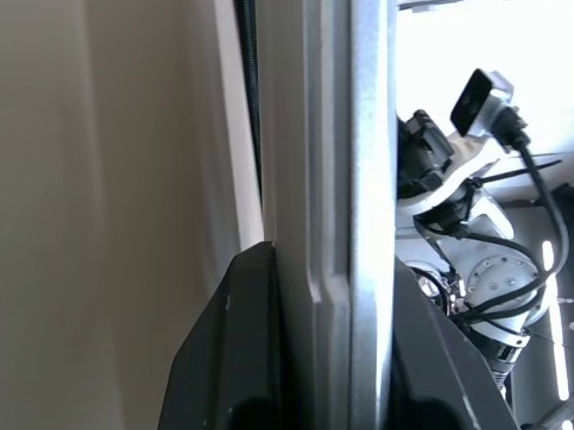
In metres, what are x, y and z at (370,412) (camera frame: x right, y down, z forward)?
(0.011, 0.026, 0.062)

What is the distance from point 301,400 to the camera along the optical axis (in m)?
0.067

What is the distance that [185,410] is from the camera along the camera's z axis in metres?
0.060

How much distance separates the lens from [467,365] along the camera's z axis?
2.63 inches

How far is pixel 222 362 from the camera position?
63 mm

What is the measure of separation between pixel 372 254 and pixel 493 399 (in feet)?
0.085

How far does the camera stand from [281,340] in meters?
0.071

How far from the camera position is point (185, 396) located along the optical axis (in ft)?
0.202

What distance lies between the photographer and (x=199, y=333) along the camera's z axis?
68 millimetres

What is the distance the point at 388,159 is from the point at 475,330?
0.384m

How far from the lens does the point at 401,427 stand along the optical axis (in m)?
0.063

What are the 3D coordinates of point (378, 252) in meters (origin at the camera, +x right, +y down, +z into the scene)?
(0.011, 0.005, 0.060)

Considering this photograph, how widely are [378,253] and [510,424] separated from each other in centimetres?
2.8

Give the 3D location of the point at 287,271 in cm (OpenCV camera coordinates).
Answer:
(0.0, 0.8, 7.0)

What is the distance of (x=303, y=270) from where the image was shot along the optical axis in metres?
0.062
